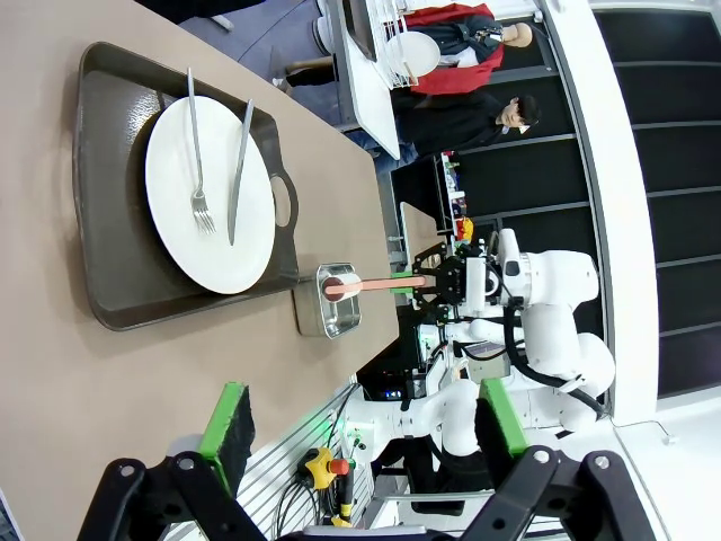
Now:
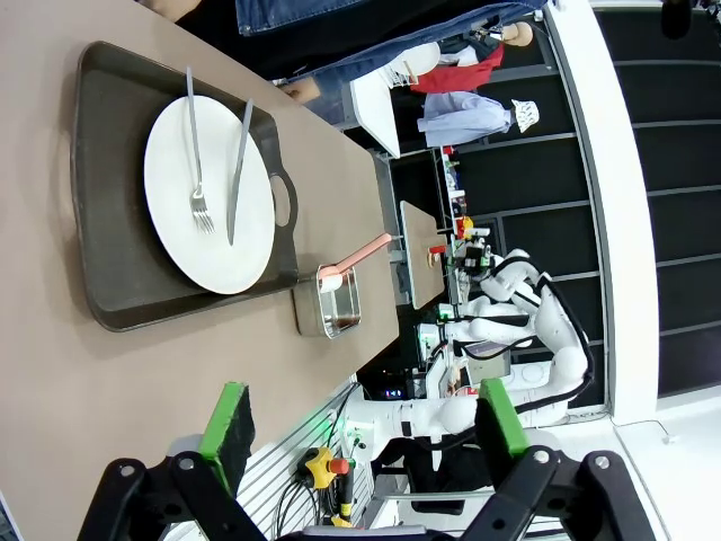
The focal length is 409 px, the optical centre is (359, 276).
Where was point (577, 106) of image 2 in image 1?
[577, 107]
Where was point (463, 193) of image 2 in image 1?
[463, 194]
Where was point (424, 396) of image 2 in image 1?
[424, 396]
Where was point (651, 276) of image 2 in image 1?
[651, 277]
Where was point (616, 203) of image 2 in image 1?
[616, 204]
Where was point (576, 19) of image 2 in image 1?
[575, 21]
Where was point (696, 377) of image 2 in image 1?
[696, 377]
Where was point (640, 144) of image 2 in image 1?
[640, 146]
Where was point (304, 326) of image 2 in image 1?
[305, 326]
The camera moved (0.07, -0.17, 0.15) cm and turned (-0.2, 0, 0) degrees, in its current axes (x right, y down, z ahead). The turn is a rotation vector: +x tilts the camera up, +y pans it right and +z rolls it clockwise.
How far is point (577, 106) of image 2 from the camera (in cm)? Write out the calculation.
In image 1: (577, 107)
Lens distortion: too large to triangulate
Depth by eye ≈ 390.4 cm
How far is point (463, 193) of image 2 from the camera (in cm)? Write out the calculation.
In image 1: (463, 194)
Lens distortion: small
Without the rotation = (463, 194) rotated by (0.2, 0, 0) degrees = (463, 193)
Shift in x = 463 - 463 = 0 px, too small to triangulate
Depth by eye ≈ 440.5 cm
